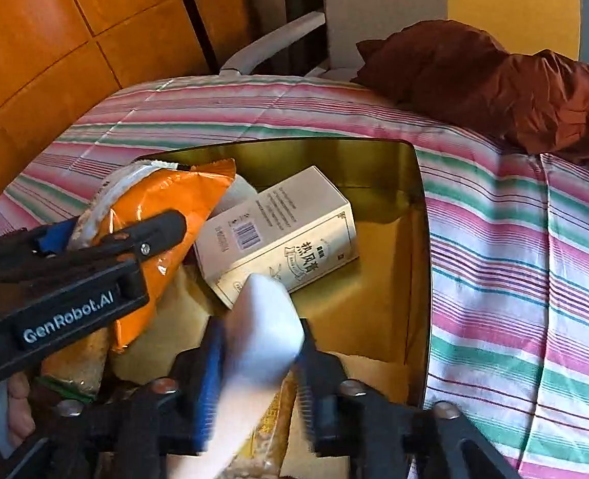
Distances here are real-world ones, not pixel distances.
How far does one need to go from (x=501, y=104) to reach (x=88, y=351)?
393mm

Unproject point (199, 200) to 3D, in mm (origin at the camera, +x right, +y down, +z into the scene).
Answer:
(-54, -22, 172)

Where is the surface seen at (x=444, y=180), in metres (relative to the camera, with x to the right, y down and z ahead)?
(0.139, -0.054, 0.263)

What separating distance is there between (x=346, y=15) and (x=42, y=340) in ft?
3.314

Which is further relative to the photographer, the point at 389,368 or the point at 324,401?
the point at 389,368

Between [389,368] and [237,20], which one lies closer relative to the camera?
[389,368]

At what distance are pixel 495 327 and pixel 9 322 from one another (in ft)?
0.812

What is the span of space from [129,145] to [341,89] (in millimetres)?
333

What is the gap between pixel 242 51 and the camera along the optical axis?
2.127 ft

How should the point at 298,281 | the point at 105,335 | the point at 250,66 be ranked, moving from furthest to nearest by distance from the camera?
1. the point at 250,66
2. the point at 298,281
3. the point at 105,335

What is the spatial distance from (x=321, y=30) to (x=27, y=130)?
0.948 m

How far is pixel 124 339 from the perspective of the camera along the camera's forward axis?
0.126 m

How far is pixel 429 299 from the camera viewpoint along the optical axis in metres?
0.143

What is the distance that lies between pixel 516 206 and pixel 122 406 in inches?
12.15

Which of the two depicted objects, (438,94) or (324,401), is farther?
(438,94)

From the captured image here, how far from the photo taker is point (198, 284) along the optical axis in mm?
183

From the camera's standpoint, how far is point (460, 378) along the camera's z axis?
0.541ft

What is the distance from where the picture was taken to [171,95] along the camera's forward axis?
52.7 cm

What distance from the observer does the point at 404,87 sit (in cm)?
32.4

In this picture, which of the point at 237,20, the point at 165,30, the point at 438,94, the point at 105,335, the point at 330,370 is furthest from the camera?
the point at 237,20

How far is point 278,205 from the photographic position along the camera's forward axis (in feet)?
0.644

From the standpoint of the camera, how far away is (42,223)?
0.361 metres

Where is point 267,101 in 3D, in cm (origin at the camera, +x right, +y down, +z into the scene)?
(-3.4, -19.4, 41.4)
